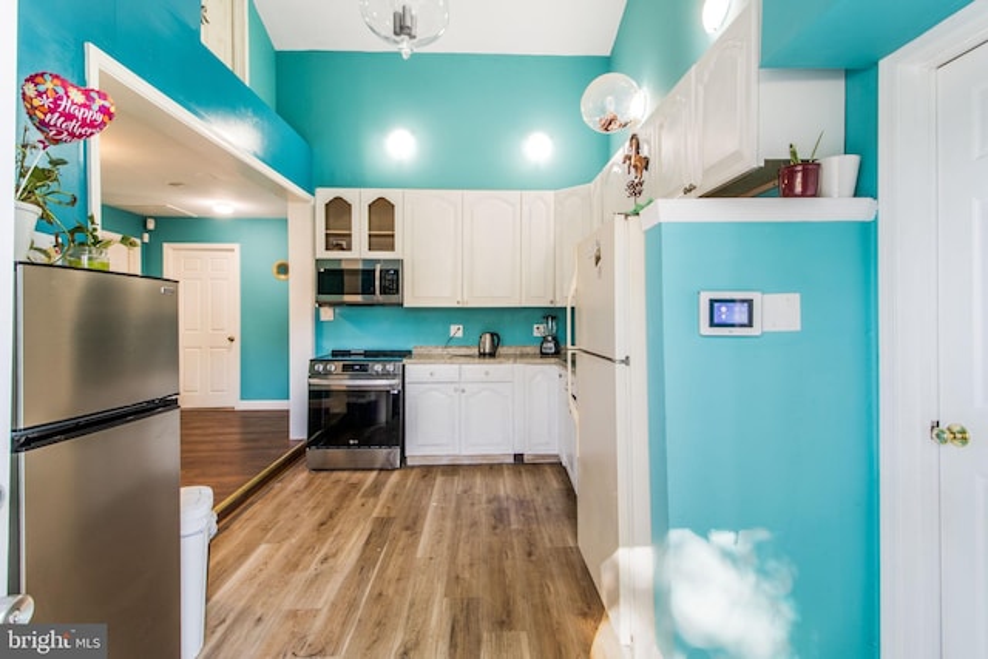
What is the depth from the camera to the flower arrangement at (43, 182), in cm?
111.9
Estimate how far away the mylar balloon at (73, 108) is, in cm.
103.8
